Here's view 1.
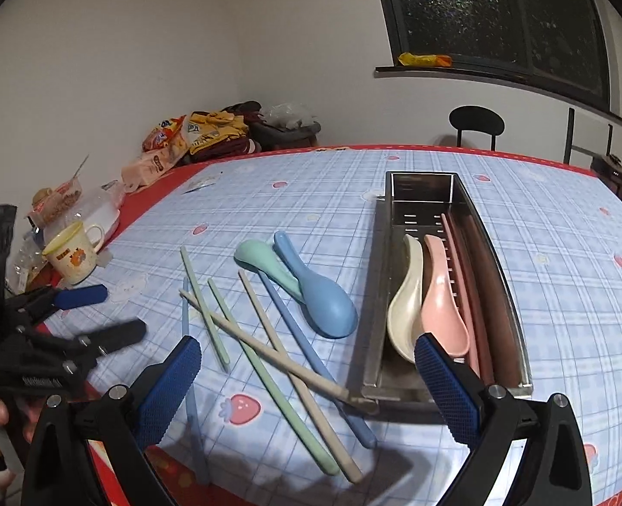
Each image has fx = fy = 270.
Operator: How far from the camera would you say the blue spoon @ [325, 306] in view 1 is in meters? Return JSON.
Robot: {"estimate_m": 0.198}
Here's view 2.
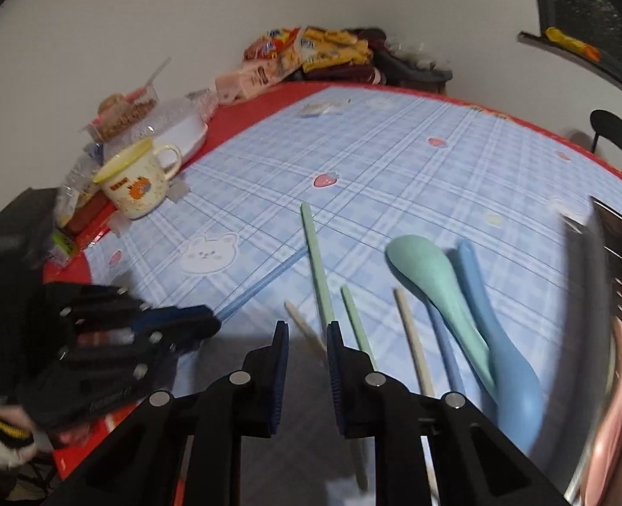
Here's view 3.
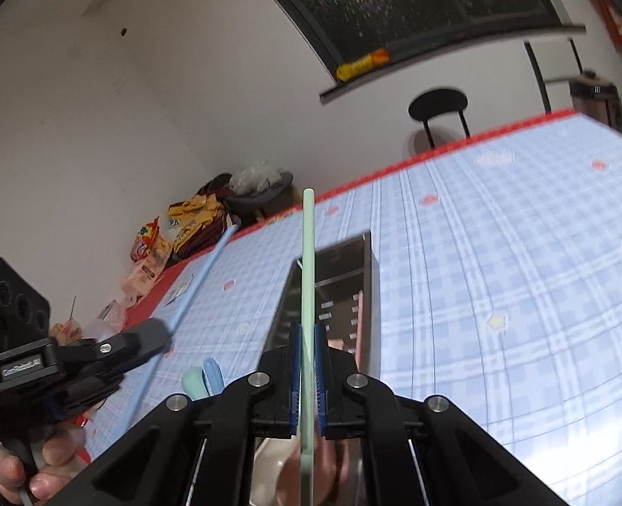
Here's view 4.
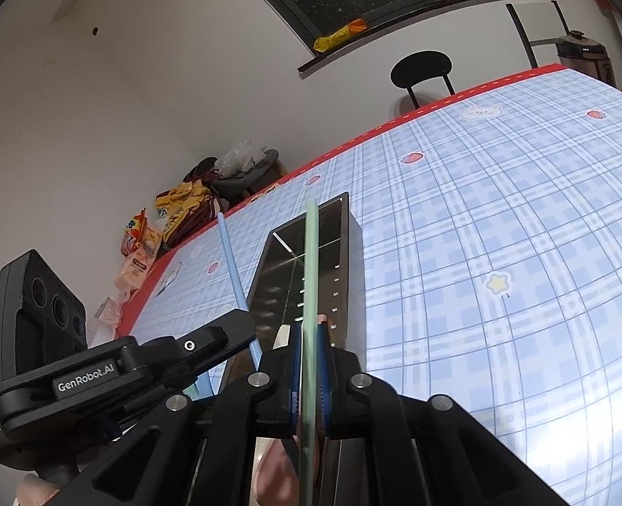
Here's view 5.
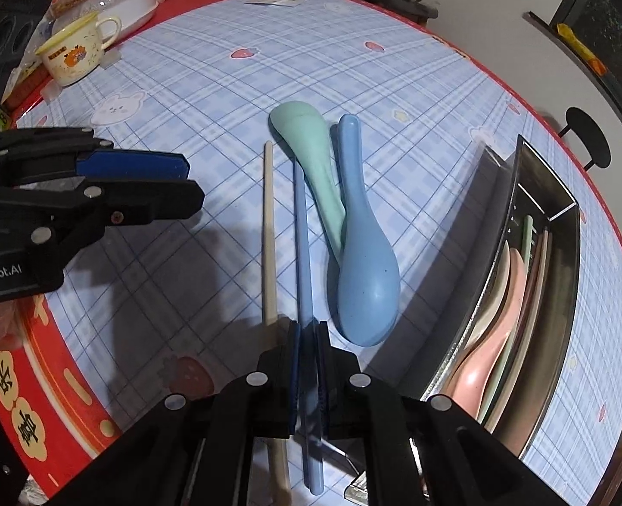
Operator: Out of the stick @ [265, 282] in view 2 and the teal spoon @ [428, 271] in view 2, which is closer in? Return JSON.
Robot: {"estimate": "teal spoon"}
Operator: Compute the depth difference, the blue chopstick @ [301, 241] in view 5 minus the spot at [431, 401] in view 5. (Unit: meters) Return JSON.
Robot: {"estimate_m": 0.080}
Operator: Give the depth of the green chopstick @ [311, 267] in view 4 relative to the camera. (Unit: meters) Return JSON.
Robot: {"estimate_m": 0.127}
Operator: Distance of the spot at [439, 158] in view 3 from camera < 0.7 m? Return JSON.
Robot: {"estimate": true}
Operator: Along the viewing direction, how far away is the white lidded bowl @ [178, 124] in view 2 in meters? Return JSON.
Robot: {"estimate_m": 0.346}
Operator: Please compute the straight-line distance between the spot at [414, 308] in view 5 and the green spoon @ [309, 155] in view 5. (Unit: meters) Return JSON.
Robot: {"estimate_m": 0.111}
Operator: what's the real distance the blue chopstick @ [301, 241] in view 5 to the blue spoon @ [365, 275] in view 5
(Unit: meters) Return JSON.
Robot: {"estimate_m": 0.041}
